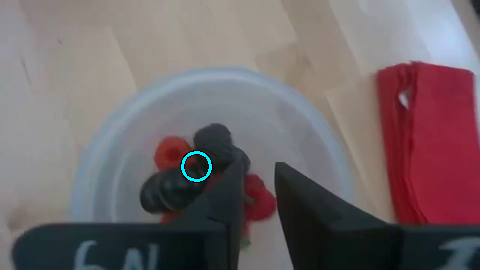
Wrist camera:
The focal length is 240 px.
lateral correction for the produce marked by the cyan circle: left
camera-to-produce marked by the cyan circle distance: 15.1 cm
